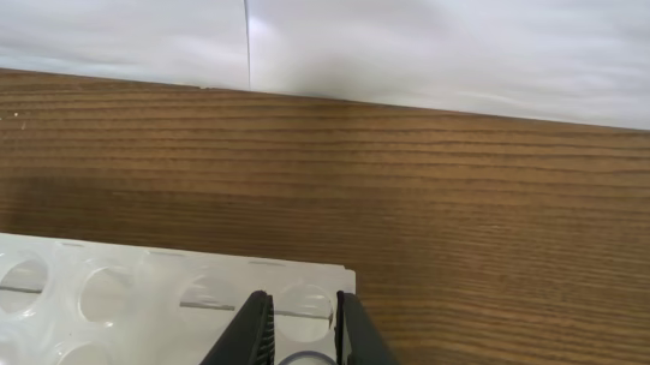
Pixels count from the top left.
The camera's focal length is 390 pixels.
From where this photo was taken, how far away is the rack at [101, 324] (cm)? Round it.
11 centimetres
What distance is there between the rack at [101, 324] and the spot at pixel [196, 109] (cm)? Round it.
18 centimetres
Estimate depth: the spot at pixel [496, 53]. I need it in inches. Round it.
9 inches
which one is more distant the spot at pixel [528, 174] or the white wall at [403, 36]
The spot at pixel [528, 174]
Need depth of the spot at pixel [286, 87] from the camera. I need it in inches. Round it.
11 inches
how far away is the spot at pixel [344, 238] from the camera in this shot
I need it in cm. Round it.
23 centimetres
